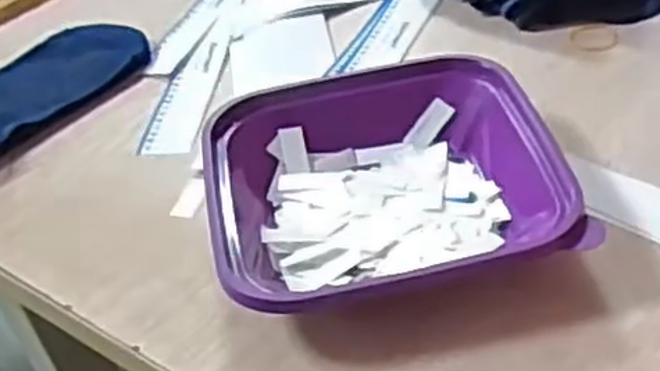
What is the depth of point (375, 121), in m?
0.463
